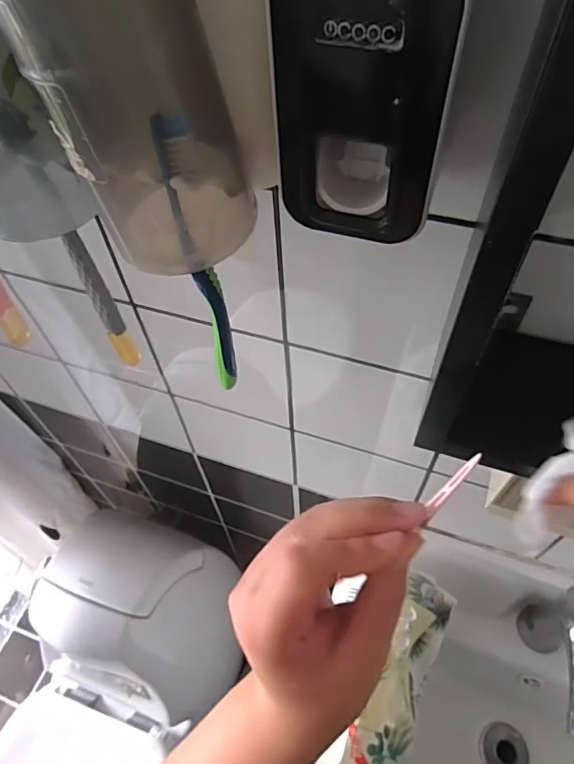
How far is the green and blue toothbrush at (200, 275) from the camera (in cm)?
26.5
